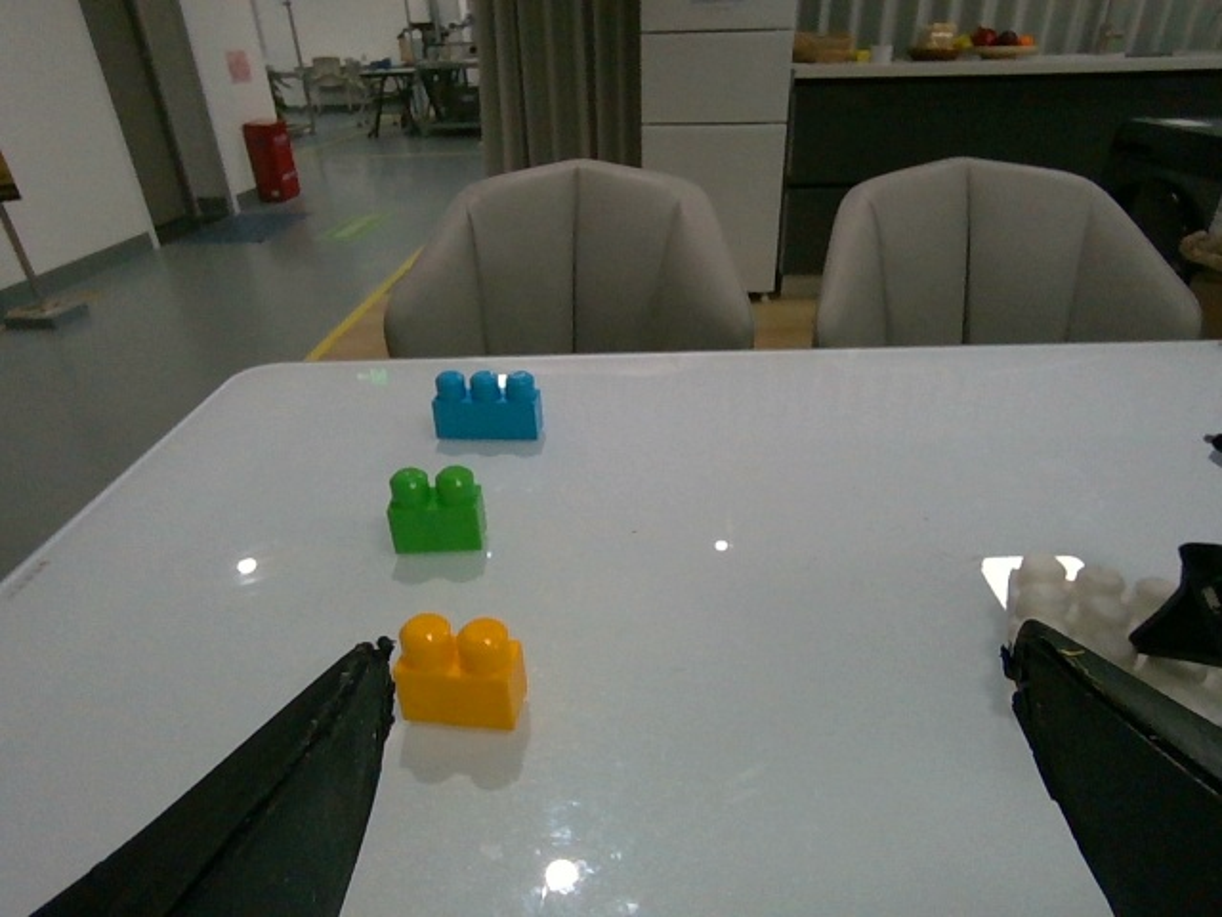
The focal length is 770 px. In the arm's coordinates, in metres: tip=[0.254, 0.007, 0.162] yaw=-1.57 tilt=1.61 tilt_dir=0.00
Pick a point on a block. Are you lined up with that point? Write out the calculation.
Block: at (464, 679)
Where the gripper would land if it went straight down: below the image
Error right in the image: about -0.078 m
Error up in the image: about 0.218 m
Image right, in the arm's axes = (cos(yaw), sin(yaw)) = (cos(-1.57), sin(-1.57)) = (0.001, -1.000)
Image up, in the arm's axes = (-sin(yaw), cos(yaw)) = (1.000, 0.001)
Move = error right * image right + error up * image up = -0.078 * (0.001, -1.000) + 0.218 * (1.000, 0.001) = (0.218, 0.078) m
New position = tip + move = (0.254, 0.007) + (0.218, 0.078) = (0.472, 0.085) m
Distance to move = sqrt(0.218^2 + 0.078^2) = 0.232 m
Lined up (within 0.02 m)? 0.232 >= 0.02, so no
